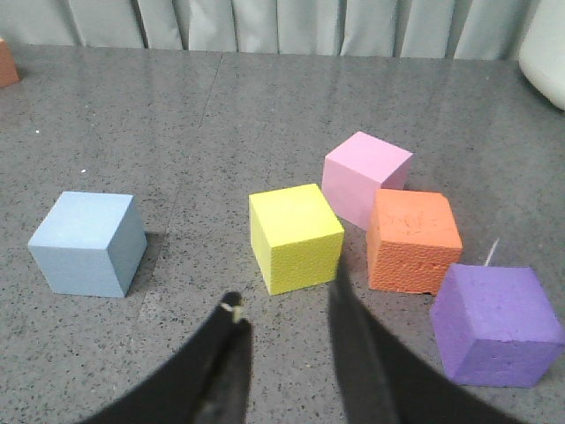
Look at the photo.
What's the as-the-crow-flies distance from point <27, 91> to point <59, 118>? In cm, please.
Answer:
9.8
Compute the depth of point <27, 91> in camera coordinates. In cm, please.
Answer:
60.5
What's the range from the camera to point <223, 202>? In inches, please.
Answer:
17.4
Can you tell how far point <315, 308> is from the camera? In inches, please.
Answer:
13.7
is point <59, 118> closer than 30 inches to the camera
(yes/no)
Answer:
yes
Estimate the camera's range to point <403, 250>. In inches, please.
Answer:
13.0
